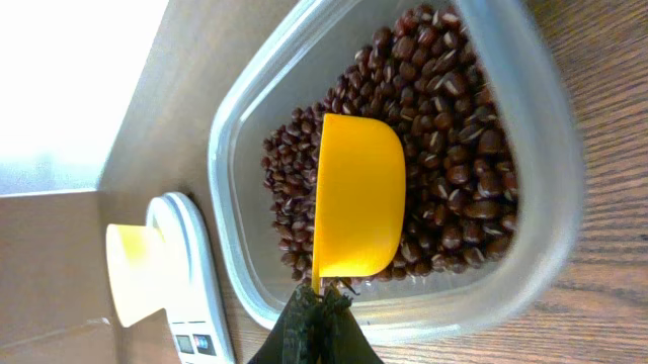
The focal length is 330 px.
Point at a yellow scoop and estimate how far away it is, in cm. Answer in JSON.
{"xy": [360, 173], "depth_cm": 10.6}
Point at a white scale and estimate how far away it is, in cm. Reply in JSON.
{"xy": [196, 314], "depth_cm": 37.0}
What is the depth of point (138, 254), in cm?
35.2
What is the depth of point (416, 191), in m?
0.123
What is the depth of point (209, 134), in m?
0.372
